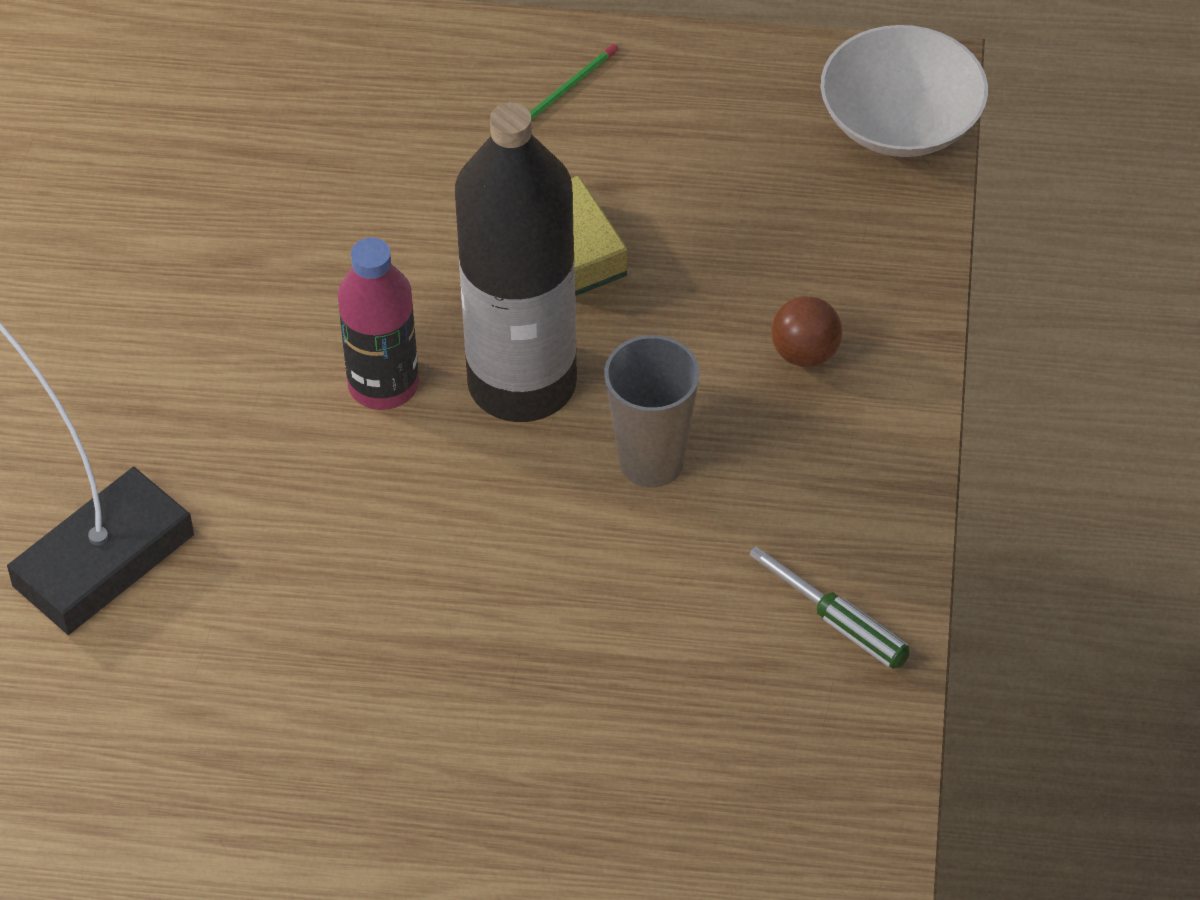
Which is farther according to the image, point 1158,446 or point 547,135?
point 1158,446

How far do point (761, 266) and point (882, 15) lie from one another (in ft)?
4.959

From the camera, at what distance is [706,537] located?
263.9 cm

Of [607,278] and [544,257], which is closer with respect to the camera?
[544,257]

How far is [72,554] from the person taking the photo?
259.5 centimetres

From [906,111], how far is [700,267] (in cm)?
24.3

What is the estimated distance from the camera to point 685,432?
8.603 feet

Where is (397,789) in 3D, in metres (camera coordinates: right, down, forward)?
(-0.149, 0.249, 2.508)

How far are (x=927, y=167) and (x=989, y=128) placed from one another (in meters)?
1.294

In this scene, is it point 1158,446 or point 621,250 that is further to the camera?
point 1158,446

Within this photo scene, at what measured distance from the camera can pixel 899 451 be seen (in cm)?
268.6

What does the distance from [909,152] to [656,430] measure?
38.8 centimetres

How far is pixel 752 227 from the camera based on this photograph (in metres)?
2.823

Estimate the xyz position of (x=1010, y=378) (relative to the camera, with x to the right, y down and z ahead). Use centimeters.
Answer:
(47.0, -8.2, 390.5)

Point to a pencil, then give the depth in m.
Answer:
[574, 80], 2.913 m

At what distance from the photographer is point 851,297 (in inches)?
109.39

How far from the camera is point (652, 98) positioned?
9.543ft

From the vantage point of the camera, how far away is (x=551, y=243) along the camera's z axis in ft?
8.345

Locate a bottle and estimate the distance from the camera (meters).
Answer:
(378, 328), 2.631 meters
